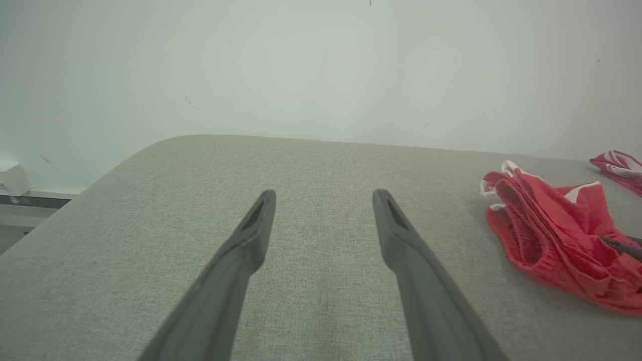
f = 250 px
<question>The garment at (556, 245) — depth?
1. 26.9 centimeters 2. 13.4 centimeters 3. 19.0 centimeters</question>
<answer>3. 19.0 centimeters</answer>
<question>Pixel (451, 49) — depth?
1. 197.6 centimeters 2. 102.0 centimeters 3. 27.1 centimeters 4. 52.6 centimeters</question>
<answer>4. 52.6 centimeters</answer>
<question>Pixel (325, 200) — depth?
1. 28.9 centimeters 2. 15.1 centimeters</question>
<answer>1. 28.9 centimeters</answer>
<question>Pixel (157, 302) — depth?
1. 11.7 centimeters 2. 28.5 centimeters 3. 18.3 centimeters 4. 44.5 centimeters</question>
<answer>3. 18.3 centimeters</answer>
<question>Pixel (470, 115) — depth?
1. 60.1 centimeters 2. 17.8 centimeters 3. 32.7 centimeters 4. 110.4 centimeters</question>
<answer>1. 60.1 centimeters</answer>
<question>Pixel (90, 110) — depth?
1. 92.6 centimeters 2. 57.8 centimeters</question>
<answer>2. 57.8 centimeters</answer>
